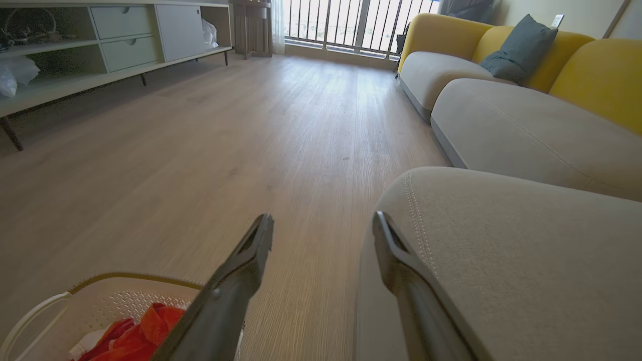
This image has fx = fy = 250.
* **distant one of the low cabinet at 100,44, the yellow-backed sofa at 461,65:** the yellow-backed sofa
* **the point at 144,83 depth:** 163 centimetres
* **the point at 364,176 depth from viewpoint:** 104 centimetres
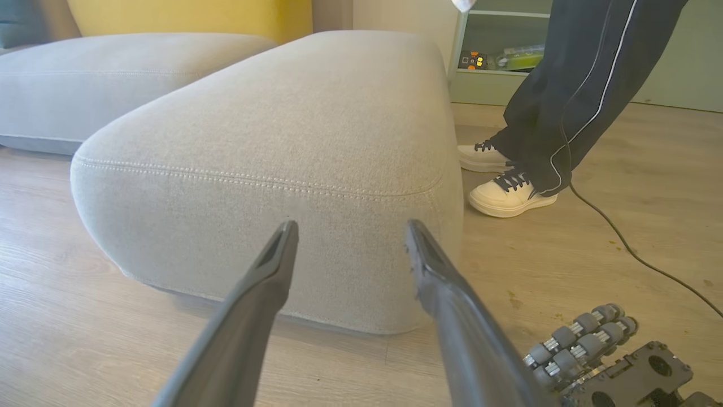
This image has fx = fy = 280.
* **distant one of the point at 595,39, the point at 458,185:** the point at 595,39
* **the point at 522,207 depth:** 75 centimetres
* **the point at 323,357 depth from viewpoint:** 48 centimetres
